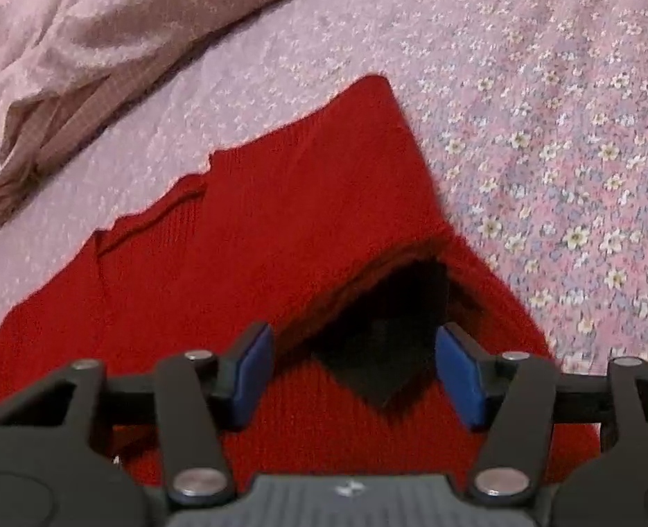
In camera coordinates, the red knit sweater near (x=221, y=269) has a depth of 29.2 cm.
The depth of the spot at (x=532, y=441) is 6.6 cm.
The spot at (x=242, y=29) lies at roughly 64.4 cm from the camera.
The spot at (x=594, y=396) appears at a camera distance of 8.4 cm.
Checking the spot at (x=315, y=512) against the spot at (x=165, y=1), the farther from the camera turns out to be the spot at (x=165, y=1).
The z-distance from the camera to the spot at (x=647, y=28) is 24.5 cm.
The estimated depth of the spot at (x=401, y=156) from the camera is 25.7 cm.
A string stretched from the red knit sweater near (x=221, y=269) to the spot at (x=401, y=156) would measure 11.9 cm.
